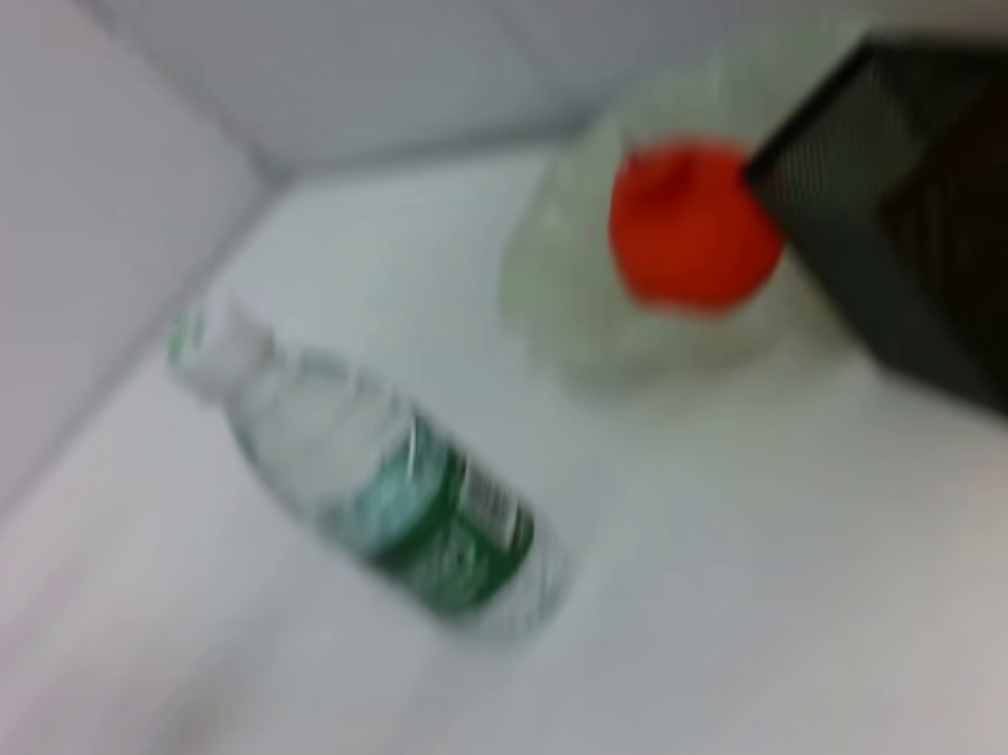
How long is the bottle at (336,441), measured along its longest visible side?
Answer: 7.0 in
width of the bottle at (336,441)?
Answer: 2.2 in
Tell me how far into the scene the bottle at (336,441) sits, measured from the camera.
Answer: 15.6 in
